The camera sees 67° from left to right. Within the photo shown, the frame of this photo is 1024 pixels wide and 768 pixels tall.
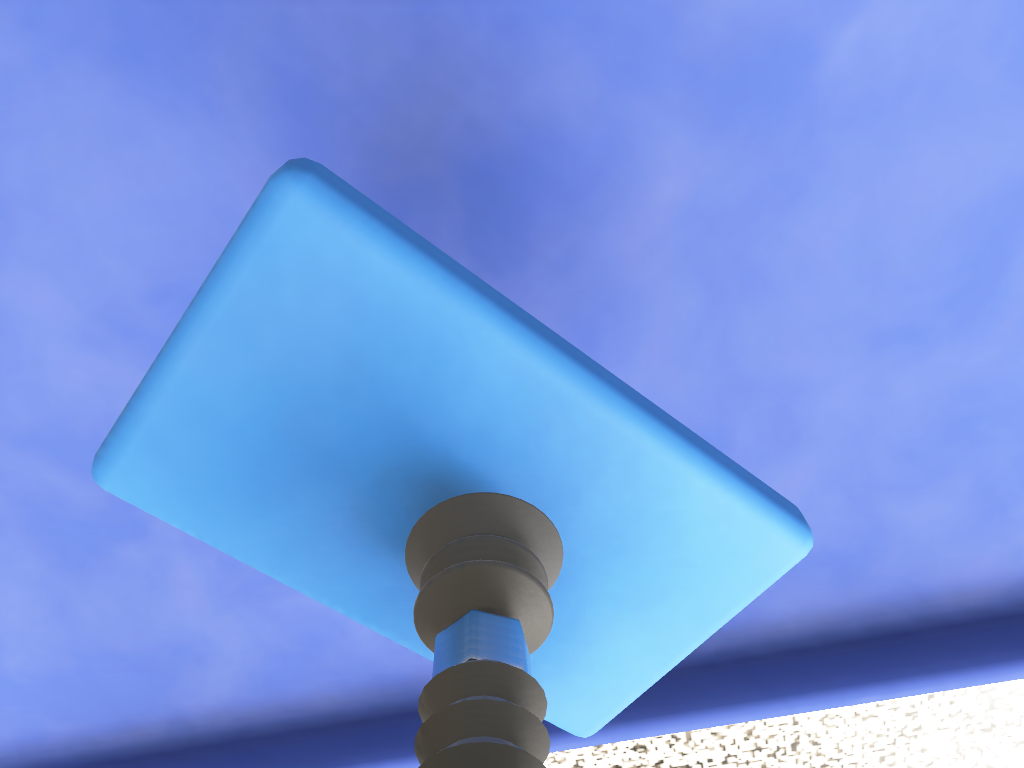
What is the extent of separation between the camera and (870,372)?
0.243m

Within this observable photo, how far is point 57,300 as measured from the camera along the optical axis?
0.225m

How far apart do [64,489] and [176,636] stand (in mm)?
71

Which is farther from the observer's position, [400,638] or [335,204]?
[400,638]

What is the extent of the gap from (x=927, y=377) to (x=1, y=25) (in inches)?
10.90

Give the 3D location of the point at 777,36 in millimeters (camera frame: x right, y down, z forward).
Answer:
(68, -89, 197)

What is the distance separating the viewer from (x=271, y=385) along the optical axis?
4.21 inches

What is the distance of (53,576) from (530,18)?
0.243 m

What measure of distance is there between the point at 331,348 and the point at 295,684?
0.781 feet

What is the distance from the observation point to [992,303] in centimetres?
23.3

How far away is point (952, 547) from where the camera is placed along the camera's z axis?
27.7 cm

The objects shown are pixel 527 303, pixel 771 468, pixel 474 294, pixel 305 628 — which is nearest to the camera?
pixel 474 294

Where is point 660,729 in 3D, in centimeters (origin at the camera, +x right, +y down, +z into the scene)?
(5.3, 12.4, 27.8)

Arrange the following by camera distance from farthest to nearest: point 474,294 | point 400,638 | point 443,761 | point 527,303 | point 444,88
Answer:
point 527,303, point 444,88, point 400,638, point 474,294, point 443,761

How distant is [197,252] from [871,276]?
196 mm

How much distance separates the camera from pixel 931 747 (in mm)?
339

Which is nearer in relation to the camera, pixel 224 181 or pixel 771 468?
pixel 224 181

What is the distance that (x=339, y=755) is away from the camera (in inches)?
11.45

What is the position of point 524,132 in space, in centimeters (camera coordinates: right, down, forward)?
(0.3, -6.7, 20.7)

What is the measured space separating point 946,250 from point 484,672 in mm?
199

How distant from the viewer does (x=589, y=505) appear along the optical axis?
0.118m

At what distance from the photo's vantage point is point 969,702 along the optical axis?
32.6 centimetres

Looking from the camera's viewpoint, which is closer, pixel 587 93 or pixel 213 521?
pixel 213 521
